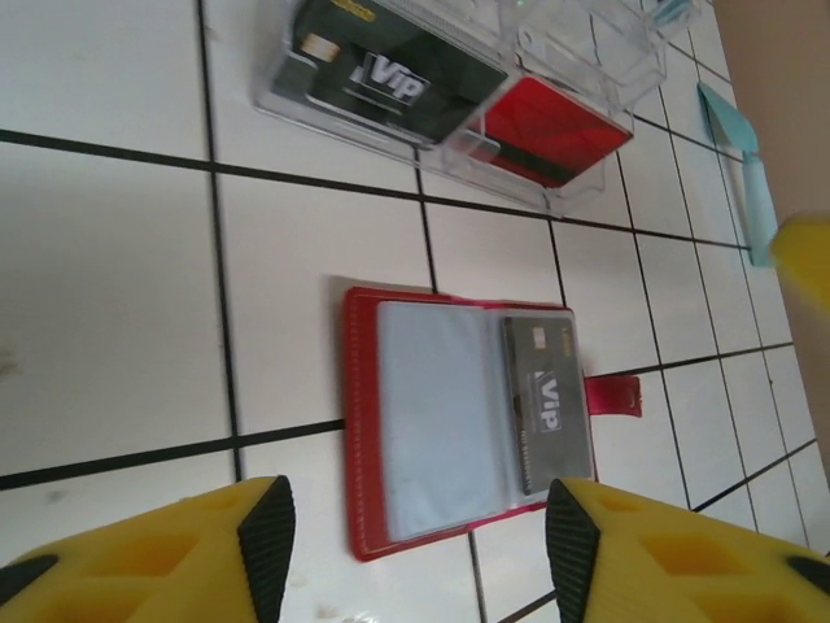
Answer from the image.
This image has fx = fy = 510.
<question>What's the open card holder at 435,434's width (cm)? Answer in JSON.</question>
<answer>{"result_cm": 10.3}</answer>
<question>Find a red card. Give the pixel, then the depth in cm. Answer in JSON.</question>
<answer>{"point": [557, 131], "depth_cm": 26.4}</answer>
